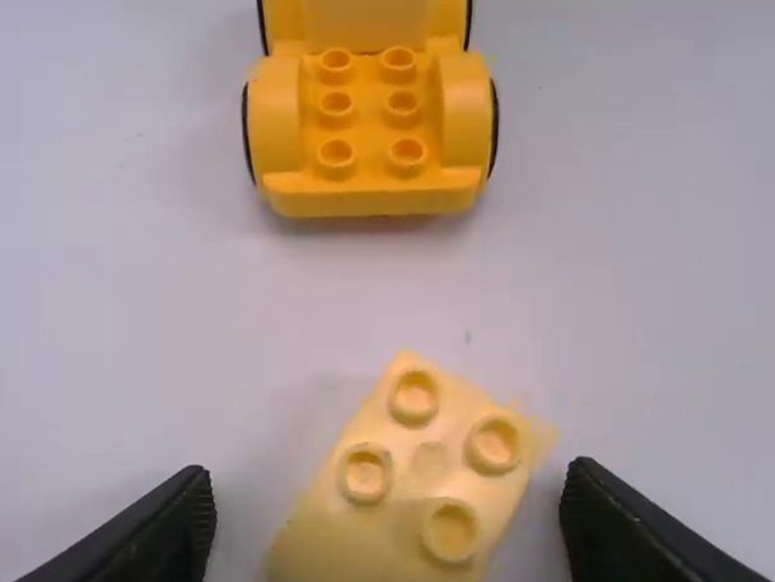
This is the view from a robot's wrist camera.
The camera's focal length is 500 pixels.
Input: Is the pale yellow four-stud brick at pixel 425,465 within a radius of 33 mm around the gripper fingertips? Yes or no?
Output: Yes.
